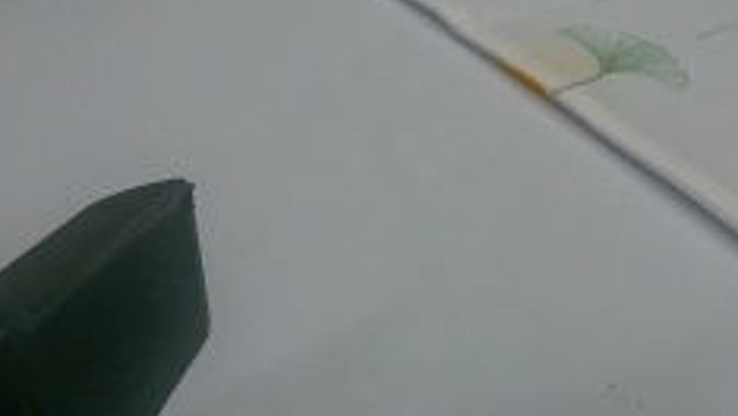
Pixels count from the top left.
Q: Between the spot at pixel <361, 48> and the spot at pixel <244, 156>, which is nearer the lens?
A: the spot at pixel <244, 156>
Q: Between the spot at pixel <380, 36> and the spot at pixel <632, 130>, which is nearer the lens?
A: the spot at pixel <632, 130>
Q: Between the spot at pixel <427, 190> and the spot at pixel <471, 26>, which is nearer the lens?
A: the spot at pixel <427, 190>
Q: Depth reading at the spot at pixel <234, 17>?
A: 33.0 cm
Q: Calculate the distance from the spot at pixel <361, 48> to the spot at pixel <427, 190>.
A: 10.1 cm
